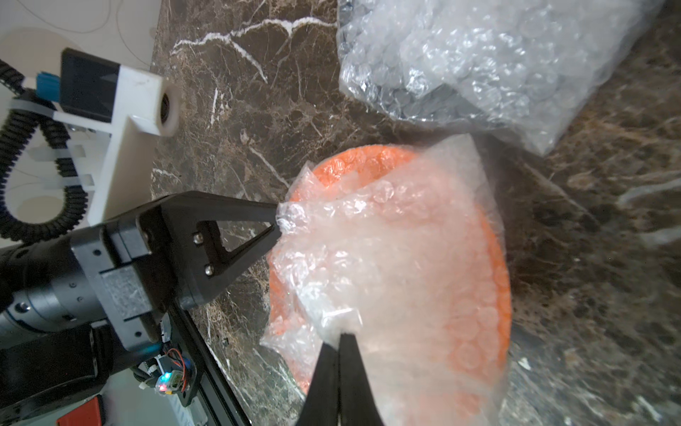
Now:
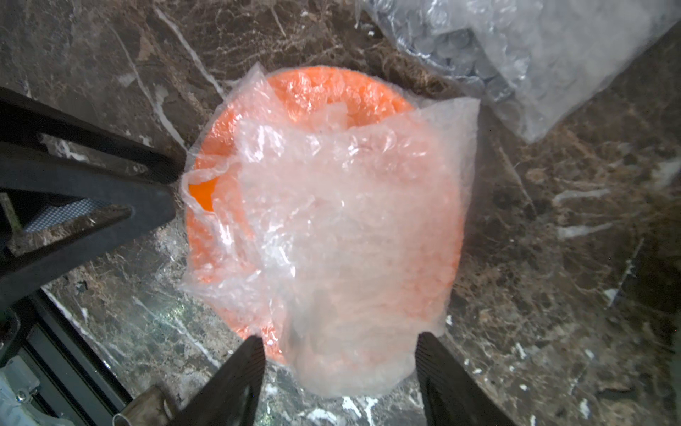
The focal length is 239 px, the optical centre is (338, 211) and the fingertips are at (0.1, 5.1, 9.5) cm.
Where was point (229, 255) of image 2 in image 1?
[291, 310]
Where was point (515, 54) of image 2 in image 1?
[487, 89]
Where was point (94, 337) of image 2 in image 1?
[233, 382]
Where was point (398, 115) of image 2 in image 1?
[398, 167]
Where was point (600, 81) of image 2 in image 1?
[592, 76]
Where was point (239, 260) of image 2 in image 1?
[296, 314]
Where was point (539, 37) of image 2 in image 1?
[503, 69]
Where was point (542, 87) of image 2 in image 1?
[524, 106]
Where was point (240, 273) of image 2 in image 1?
[295, 326]
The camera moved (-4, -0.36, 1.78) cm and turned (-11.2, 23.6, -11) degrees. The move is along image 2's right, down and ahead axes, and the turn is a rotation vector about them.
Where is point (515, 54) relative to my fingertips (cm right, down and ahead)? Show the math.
Match in image 1: (487, 89)
Lens distortion: small
With the camera's turn undone = (487, 89) rotated by (11.2, -23.6, 11) degrees = (404, 72)
Shift in x = 404 - 515 = -111 px
Pixels from centre = 404 - 338 = 66 px
Depth = (focal length * move right - pixels from centre * move ahead) / shift = (239 * (-4) - 66 * 1.78) / (-111) = (-956 - 117.48) / (-111) = -1073.48 / (-111) = 9.7 cm
Right of the camera: about 7.2 cm
Down from the camera: about -5.9 cm
Offset = (right, down, depth) - fingertips = (7.2, -5.9, 9.7) - (0.1, 5.1, 9.5) = (7.1, -11.0, 0.2) cm
If I closed now, would that point be between the fingertips? no
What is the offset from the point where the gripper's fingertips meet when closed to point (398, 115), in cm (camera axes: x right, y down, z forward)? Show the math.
Match in image 1: (398, 167)
Lens distortion: small
With the camera's turn undone = (398, 167) rotated by (11.2, -23.6, 11) degrees = (311, 121)
Shift in x = 311 - 398 = -87 px
Pixels from centre = 311 - 338 = -27 px
Depth = (focal length * move right - pixels from centre * move ahead) / shift = (239 * (-4) - (-27) * 1.78) / (-87) = (-956 - (-48.06)) / (-87) = -907.94 / (-87) = 10.4 cm
Right of the camera: about 2.6 cm
Down from the camera: about -3.9 cm
Offset = (right, down, depth) - fingertips = (2.6, -3.9, 10.4) - (0.1, 5.1, 9.5) = (2.5, -9.0, 0.9) cm
If I closed now, would that point be between the fingertips? no
